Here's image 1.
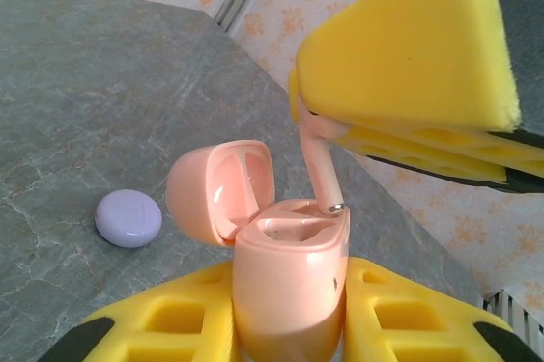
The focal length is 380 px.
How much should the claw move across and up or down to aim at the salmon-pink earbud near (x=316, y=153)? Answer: right: 0.6 cm, up: 3.0 cm
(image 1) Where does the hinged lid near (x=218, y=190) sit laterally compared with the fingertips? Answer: left: 1.5 cm
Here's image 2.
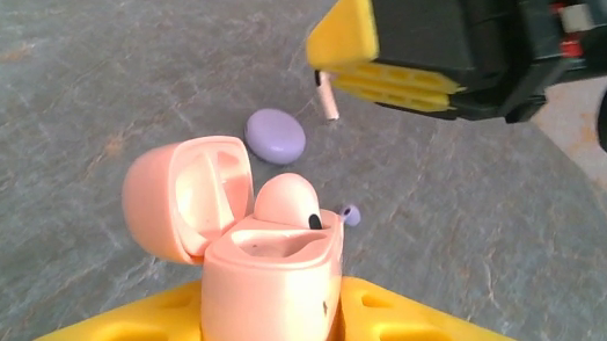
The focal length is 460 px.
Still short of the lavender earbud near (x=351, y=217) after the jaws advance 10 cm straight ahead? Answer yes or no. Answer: yes
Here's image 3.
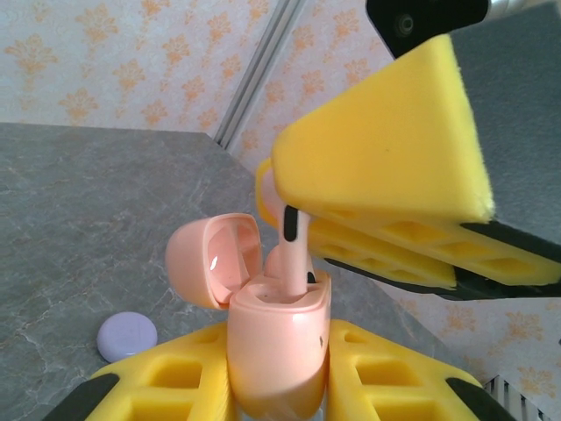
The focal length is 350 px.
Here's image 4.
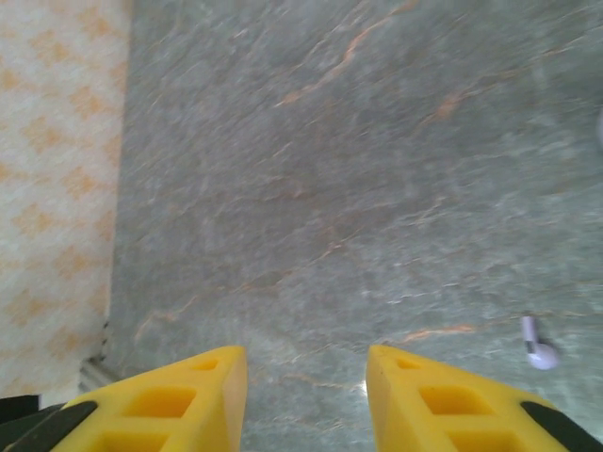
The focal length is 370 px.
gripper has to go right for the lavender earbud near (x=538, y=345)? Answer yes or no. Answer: yes
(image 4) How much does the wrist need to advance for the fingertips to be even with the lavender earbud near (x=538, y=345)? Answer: 10.6 cm
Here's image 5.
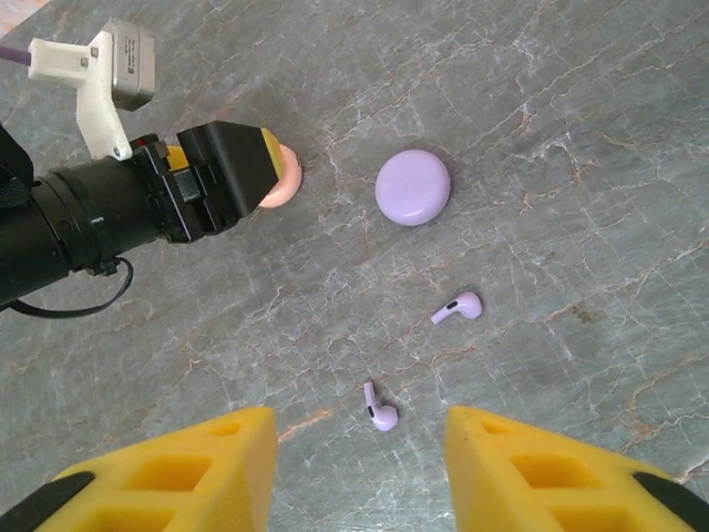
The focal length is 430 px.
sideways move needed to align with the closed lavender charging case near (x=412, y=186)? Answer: right: 3.3 cm
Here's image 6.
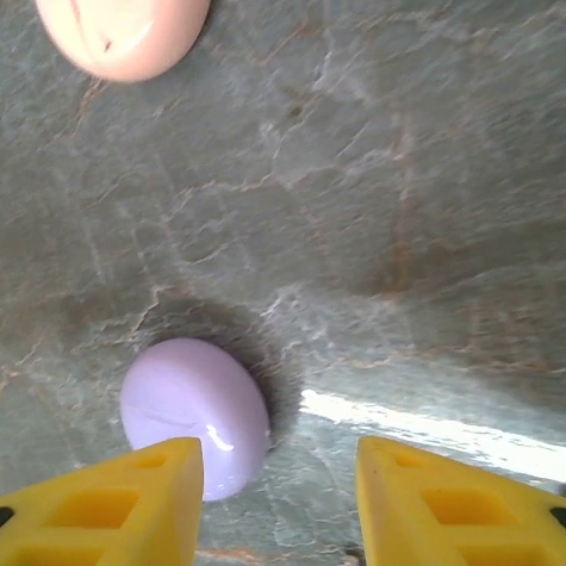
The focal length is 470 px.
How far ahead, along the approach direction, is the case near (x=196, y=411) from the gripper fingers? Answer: 2.9 cm
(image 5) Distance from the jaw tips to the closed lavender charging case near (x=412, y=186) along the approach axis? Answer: 19.8 cm
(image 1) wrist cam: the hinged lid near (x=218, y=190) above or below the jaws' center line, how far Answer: up: 2.8 cm
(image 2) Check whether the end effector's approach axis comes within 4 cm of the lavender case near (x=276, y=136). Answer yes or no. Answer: no
